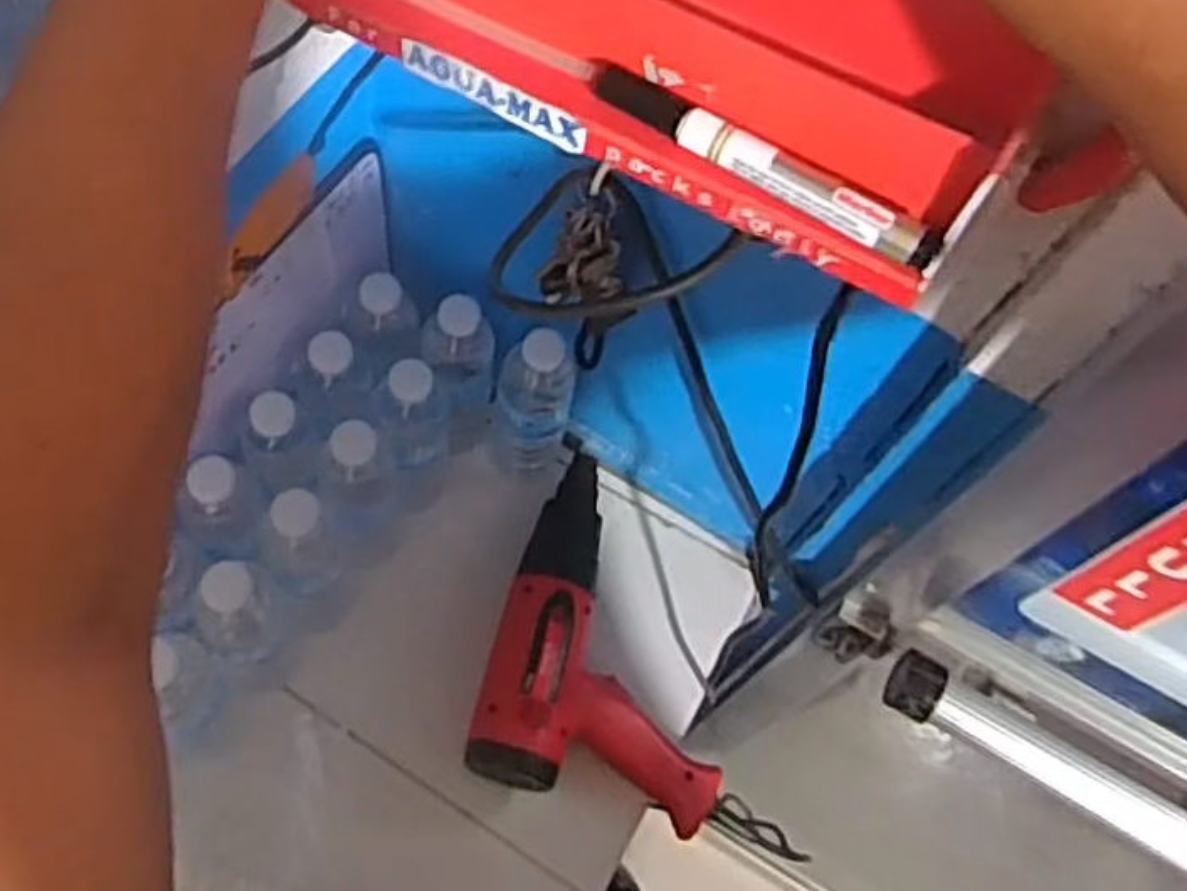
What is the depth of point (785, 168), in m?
0.381
